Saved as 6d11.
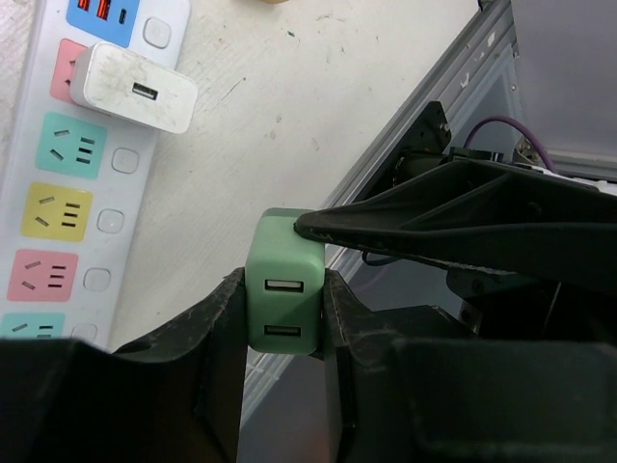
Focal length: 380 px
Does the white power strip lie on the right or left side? left
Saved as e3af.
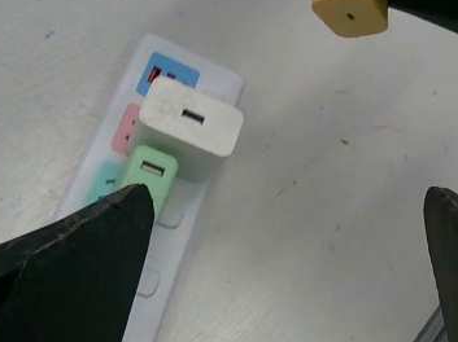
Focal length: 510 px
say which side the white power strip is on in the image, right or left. left
